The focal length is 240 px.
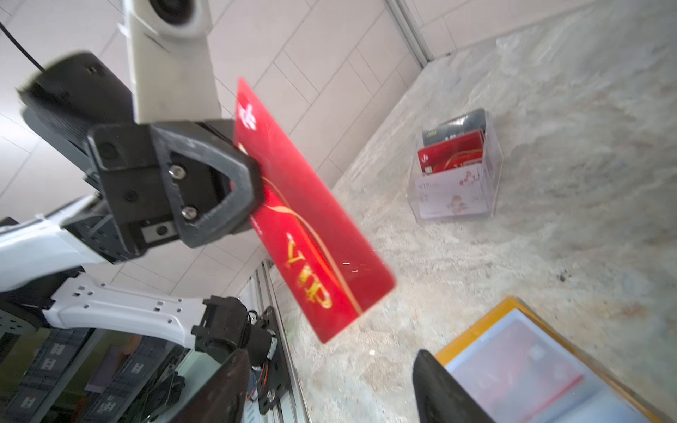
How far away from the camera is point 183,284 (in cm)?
70.5

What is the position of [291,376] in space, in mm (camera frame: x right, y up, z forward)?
(-59, -233, 401)

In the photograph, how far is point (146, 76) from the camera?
131mm

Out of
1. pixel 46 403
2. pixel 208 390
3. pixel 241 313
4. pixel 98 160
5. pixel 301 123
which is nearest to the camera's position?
pixel 208 390

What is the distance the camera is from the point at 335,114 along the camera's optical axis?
0.68 meters

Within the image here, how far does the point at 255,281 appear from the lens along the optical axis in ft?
2.34

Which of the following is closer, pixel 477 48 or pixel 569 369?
pixel 569 369

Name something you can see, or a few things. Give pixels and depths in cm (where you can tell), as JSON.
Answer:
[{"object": "clear acrylic box", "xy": [454, 176]}, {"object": "red card", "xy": [319, 233], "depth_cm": 8.1}]

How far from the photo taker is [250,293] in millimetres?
688

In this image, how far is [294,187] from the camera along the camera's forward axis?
0.279ft

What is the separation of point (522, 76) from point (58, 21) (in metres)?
0.85

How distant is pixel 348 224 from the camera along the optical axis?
0.232 ft

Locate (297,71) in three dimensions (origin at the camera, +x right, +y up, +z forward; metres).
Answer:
(-0.077, 0.381, 0.619)

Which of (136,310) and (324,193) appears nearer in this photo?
(324,193)

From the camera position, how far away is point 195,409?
6.3cm

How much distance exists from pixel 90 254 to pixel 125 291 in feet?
0.56

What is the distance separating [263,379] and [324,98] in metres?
0.65

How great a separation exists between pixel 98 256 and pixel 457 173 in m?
0.41
